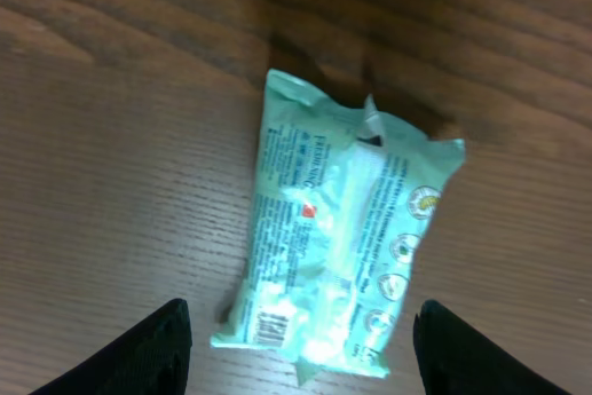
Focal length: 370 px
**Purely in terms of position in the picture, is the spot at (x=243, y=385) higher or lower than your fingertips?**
lower

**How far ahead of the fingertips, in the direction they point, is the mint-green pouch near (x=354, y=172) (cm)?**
5.5

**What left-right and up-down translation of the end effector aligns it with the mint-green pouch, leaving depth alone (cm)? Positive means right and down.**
[+2.1, -1.8]

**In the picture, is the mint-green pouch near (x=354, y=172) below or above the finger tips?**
above

